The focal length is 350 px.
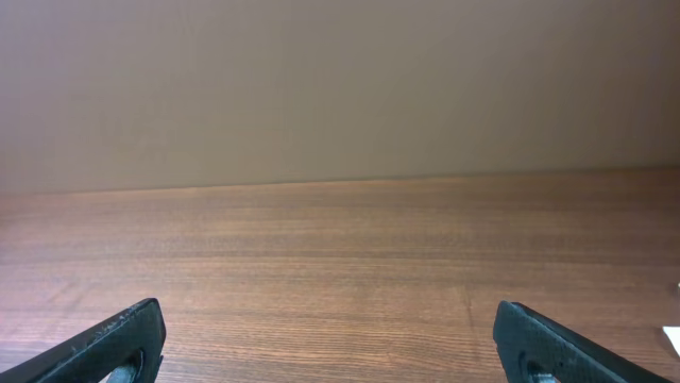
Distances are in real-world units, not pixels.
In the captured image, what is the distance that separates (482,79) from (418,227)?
9.93 inches

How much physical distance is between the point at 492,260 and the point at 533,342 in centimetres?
34.9

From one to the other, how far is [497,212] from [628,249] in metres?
0.148

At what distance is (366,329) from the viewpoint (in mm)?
326

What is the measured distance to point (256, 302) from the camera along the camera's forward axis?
37.2 cm

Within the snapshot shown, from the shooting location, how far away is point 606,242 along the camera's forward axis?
40.4 cm

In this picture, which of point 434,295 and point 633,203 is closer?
point 434,295

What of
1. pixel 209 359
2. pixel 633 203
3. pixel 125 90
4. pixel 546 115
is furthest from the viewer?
pixel 125 90

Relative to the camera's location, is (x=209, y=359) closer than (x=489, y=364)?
No

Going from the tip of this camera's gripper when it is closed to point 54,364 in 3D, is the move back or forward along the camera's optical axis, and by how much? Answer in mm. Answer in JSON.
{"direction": "back", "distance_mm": 35}

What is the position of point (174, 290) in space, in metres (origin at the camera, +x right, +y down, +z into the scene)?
(-0.191, 0.119, 0.404)

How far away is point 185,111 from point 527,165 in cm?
60.1

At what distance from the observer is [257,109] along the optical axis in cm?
59.1

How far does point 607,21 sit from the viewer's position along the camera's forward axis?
0.471 m

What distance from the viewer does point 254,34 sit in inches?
20.91

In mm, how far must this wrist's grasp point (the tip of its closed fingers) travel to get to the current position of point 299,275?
322

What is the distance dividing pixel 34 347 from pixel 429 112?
1.900ft

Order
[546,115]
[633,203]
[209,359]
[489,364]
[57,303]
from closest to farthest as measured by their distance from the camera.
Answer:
[489,364] < [209,359] < [57,303] < [633,203] < [546,115]

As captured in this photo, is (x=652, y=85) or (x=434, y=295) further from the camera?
(x=652, y=85)

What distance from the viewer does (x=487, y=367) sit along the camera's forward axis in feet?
0.910

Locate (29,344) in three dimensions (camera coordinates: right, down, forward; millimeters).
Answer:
(-316, 158, 351)

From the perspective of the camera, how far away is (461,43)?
1.655ft

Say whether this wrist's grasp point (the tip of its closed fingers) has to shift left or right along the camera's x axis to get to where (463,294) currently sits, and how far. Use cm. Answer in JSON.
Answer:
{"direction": "right", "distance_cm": 13.0}

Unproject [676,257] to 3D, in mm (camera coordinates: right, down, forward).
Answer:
(366, 73, 369)

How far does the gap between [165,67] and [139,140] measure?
0.160m

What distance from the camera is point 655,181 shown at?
1.717ft

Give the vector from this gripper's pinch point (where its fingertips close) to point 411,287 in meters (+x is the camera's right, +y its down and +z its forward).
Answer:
(0.081, 0.070, 0.275)
